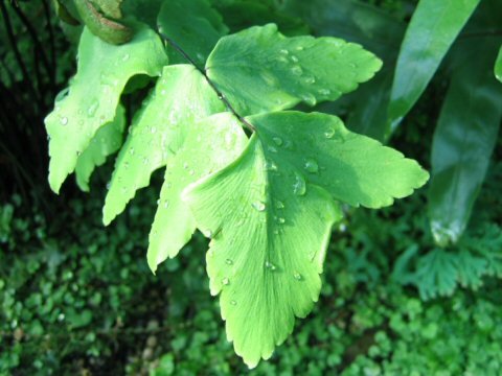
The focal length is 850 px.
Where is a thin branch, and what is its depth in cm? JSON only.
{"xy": [209, 81], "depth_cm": 23.2}
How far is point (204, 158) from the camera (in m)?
0.218
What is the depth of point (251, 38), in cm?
24.3
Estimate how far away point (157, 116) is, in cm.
23.4
